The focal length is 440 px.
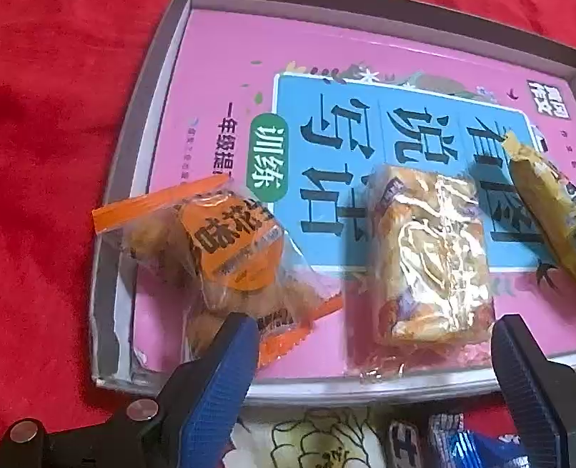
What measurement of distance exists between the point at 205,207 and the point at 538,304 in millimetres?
170

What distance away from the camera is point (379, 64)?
25.1 centimetres

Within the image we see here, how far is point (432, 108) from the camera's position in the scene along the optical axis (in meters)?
0.243

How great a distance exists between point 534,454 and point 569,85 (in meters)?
0.312

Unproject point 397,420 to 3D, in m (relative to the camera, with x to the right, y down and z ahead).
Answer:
(0.043, 0.079, 0.170)

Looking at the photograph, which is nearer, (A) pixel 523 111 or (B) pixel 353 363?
(B) pixel 353 363

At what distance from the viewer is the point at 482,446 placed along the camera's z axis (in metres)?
0.145

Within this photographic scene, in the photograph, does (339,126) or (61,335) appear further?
(339,126)

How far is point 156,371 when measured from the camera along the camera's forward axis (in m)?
0.162

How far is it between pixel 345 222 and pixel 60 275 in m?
0.133

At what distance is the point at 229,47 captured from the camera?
0.237m

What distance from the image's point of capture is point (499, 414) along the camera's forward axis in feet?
0.577

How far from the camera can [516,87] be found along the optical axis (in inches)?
10.47

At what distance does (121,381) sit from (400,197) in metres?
0.129

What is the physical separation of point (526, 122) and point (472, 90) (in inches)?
1.70

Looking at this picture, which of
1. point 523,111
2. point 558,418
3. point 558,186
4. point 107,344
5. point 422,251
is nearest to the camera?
point 558,418

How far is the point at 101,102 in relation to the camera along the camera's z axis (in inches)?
8.08

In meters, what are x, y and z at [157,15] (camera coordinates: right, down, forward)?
(-0.085, -0.128, 0.236)

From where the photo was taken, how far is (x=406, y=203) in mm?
177

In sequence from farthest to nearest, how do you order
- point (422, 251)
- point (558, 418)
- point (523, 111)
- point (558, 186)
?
point (523, 111)
point (558, 186)
point (422, 251)
point (558, 418)

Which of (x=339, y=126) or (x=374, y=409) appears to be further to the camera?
(x=339, y=126)

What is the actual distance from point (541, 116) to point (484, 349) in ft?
0.596

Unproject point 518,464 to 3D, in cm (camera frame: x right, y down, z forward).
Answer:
(8.1, 9.0, 13.3)
